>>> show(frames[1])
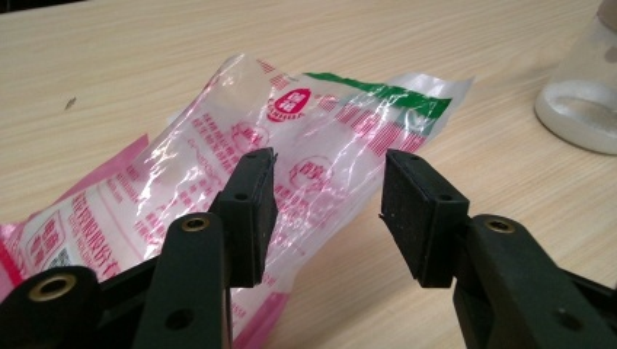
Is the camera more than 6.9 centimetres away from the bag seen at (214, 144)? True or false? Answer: true
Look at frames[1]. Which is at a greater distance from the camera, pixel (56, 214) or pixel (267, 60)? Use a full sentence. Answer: Given pixel (56, 214) and pixel (267, 60), the farther one from the lens is pixel (267, 60).
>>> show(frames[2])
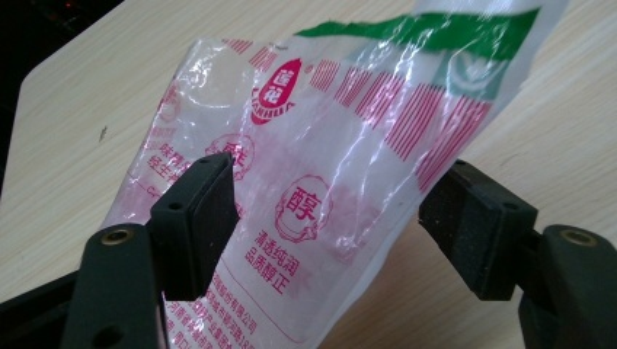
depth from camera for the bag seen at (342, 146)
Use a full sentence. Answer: The z-distance from the camera to the bag seen at (342, 146) is 9.3 centimetres.
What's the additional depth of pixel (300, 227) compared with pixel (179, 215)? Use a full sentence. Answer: Pixel (300, 227) is more remote from the camera than pixel (179, 215) by 2.3 centimetres.
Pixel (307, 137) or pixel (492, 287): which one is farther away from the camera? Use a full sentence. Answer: Comparing pixel (492, 287) and pixel (307, 137), the more distant object is pixel (307, 137).
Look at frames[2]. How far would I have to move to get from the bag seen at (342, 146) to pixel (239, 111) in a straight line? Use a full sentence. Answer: The direct distance between the bag seen at (342, 146) and pixel (239, 111) works out to 5.4 centimetres.
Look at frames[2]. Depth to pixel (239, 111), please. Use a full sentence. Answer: Pixel (239, 111) has a depth from the camera of 12.8 centimetres.
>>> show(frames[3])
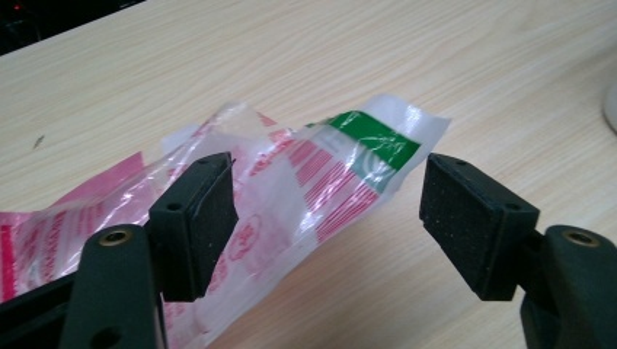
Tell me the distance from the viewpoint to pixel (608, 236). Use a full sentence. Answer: The range from the camera to pixel (608, 236) is 15.1 centimetres.
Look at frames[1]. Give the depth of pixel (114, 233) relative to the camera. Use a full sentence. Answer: The camera depth at pixel (114, 233) is 12.8 centimetres.
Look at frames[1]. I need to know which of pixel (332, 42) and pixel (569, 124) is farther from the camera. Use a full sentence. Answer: Between pixel (569, 124) and pixel (332, 42), the one that lies farther from the camera is pixel (332, 42).
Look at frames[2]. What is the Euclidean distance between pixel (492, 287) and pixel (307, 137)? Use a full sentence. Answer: The distance of pixel (492, 287) from pixel (307, 137) is about 6.5 centimetres.
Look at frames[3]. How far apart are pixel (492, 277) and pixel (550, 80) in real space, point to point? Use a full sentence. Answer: Pixel (492, 277) and pixel (550, 80) sit about 21.0 centimetres from each other.
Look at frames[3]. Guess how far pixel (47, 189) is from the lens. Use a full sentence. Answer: In camera coordinates, pixel (47, 189) has a depth of 23.3 centimetres.
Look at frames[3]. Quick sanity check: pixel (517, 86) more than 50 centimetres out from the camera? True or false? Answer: false
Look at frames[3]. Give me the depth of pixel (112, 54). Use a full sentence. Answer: Pixel (112, 54) has a depth from the camera of 34.3 centimetres.
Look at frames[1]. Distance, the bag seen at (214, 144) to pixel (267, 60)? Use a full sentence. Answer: The direct distance between the bag seen at (214, 144) and pixel (267, 60) works out to 18.1 centimetres.
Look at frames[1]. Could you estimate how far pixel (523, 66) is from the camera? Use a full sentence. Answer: From the look of it, pixel (523, 66) is 30.8 centimetres from the camera.
